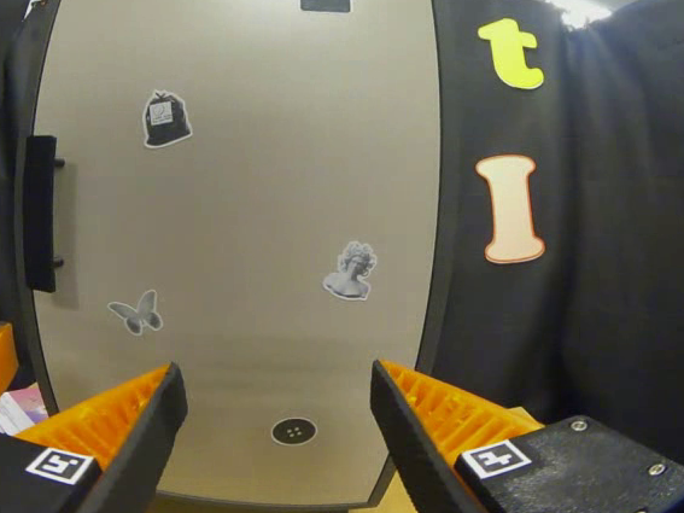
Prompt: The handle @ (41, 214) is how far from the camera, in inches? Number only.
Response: 9.6

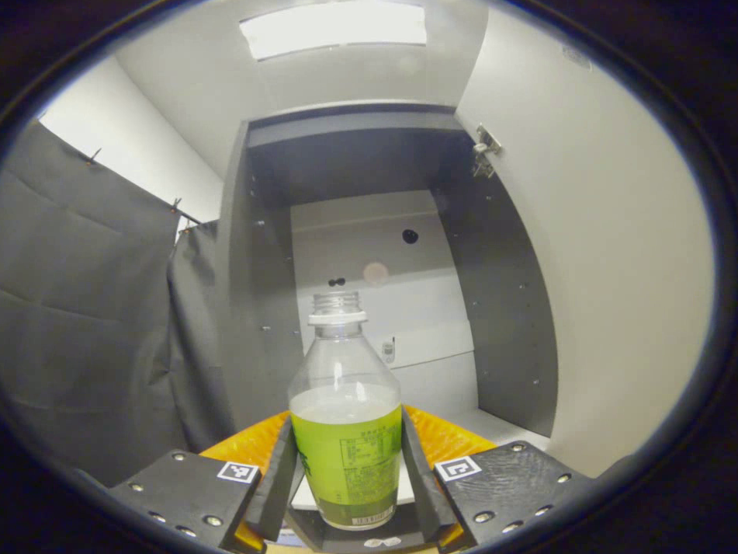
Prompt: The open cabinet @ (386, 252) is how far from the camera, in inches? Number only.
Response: 20.1

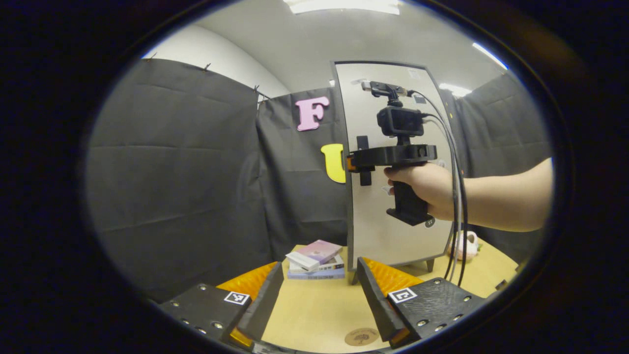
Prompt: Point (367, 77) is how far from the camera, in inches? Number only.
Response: 16.3

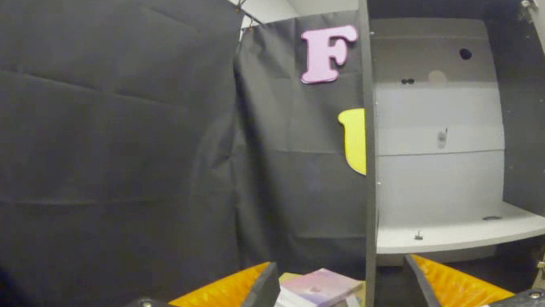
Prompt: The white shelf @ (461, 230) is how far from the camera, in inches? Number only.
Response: 16.0

